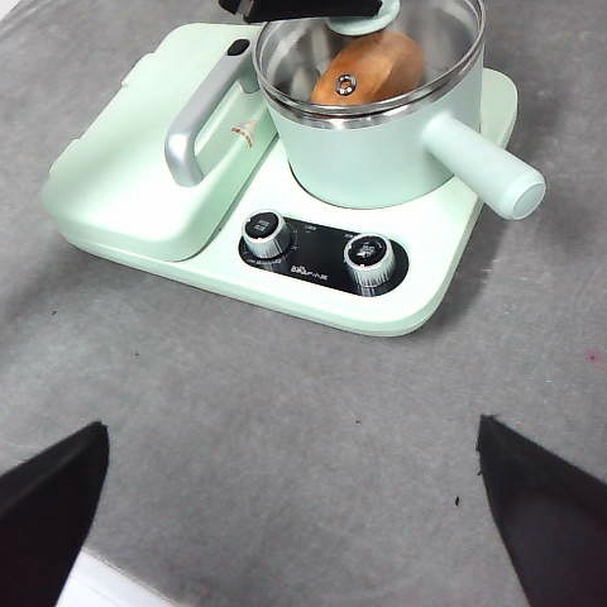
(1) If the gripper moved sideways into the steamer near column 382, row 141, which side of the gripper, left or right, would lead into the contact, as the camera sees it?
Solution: right
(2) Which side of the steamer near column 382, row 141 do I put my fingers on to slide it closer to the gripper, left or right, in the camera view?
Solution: right
